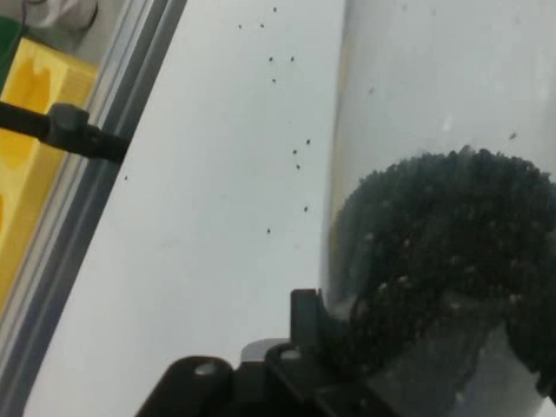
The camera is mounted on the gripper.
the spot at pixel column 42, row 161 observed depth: 759 millimetres
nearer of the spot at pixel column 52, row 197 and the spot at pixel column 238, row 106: the spot at pixel column 238, row 106
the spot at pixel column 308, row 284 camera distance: 414 millimetres
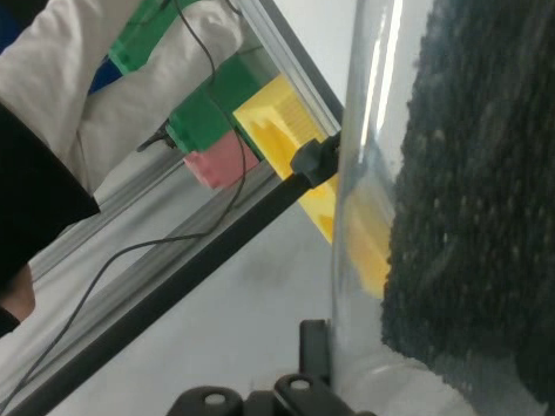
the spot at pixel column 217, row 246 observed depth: 614 millimetres
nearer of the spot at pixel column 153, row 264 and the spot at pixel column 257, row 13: the spot at pixel column 257, row 13
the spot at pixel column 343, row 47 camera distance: 508 millimetres
